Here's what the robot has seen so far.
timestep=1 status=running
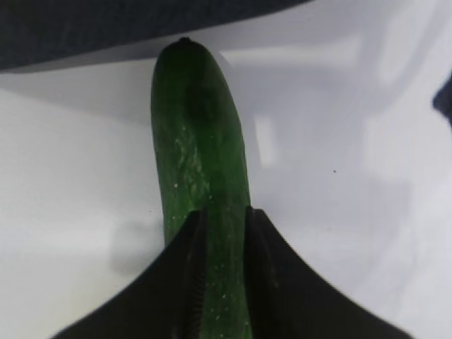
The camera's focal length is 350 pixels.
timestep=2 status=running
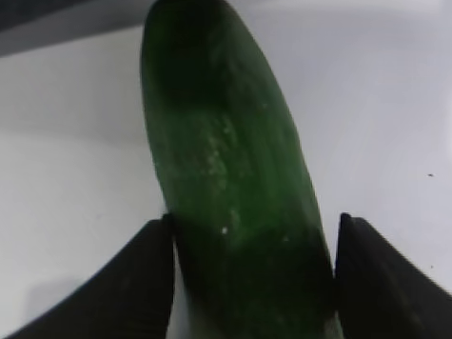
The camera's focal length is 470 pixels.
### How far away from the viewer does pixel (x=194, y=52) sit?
~10.5 centimeters.

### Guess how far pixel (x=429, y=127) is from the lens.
~18.1 centimeters.

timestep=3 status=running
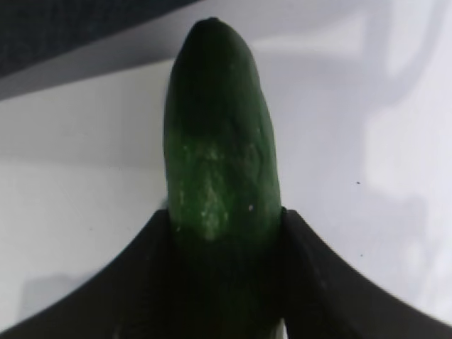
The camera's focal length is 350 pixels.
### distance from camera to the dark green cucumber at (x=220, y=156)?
~8.9 centimeters.

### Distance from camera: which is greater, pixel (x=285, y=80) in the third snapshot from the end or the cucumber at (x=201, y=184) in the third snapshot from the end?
Pixel (x=285, y=80) in the third snapshot from the end.

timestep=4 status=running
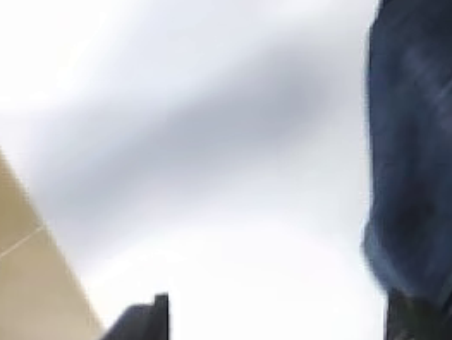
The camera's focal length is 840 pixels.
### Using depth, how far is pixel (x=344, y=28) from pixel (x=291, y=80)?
~3.5 centimeters.

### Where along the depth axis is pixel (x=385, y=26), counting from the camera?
~19.0 centimeters.

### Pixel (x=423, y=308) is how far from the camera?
~11.1 centimeters.

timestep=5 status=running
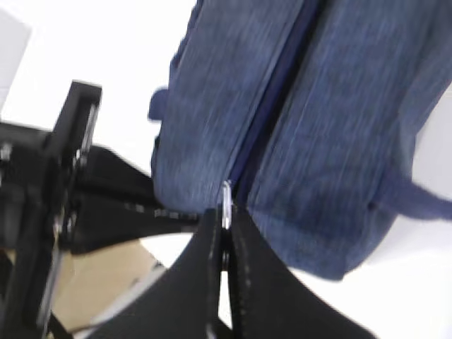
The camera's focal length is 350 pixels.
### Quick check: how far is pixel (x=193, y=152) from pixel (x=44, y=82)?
~37.6 centimeters.

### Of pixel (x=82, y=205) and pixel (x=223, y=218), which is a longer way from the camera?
Pixel (x=82, y=205).

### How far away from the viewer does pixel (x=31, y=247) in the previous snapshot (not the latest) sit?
~115.9 centimeters.

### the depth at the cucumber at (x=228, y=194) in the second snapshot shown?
~10.4 centimeters.

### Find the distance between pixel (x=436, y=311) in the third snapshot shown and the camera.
~20.7 centimeters.

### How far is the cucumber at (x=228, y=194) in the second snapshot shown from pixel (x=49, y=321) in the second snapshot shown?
~4.3 centimeters.

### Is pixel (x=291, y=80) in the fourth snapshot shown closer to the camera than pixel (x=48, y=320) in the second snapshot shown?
No.

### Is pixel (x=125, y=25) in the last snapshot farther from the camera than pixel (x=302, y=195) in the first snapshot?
Yes.

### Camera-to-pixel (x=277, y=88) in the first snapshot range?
~19.4 centimeters.

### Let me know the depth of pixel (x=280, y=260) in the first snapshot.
~8.3 centimeters.

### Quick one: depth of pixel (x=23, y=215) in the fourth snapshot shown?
~118.3 centimeters.

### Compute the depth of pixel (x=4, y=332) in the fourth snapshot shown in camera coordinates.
~112.0 centimeters.

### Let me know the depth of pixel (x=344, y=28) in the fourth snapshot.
~39.4 centimeters.

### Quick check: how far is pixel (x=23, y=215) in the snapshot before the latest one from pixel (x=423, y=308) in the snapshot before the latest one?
~111.5 centimeters.

